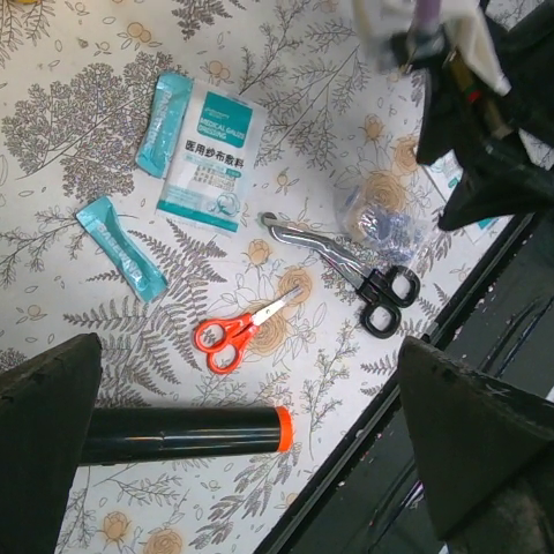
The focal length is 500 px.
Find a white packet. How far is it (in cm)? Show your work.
Pixel: (207, 184)
Opposite edges: (195, 223), (233, 96)
Size in pixels = √((233 − 195)² + (223 − 96)²) = 133 px
Actual size ≈ 9.7 cm
Depth = focal length × actual size / size in pixels = 500 × 9.7 / 133 = 36.5 cm
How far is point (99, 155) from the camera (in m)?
0.34
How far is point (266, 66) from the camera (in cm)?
37.1
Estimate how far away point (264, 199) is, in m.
0.37
